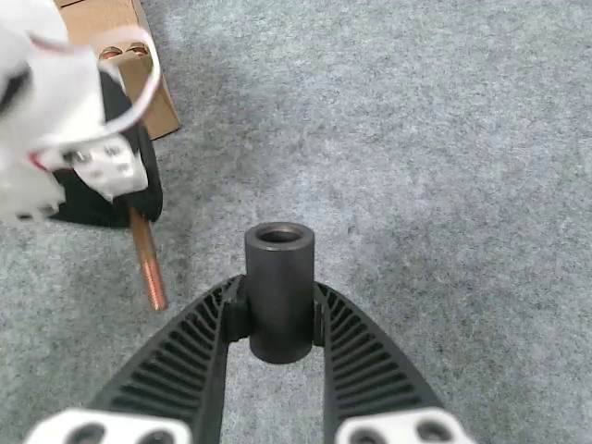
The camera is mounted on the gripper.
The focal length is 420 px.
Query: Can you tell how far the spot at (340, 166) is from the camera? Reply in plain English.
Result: From the lens, the spot at (340, 166) is about 27.0 cm away.
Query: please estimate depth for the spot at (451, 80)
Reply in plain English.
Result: Relative to the camera, the spot at (451, 80) sits at a depth of 29.1 cm.
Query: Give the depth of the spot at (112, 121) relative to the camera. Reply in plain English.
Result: The spot at (112, 121) sits 16.0 cm from the camera.
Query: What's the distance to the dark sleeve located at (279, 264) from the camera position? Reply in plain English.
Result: The range from the camera to the dark sleeve located at (279, 264) is 11.3 cm.
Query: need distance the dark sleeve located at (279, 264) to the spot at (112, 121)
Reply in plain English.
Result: The dark sleeve located at (279, 264) and the spot at (112, 121) are 9.6 cm apart.
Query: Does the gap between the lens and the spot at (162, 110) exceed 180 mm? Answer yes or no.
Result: Yes.
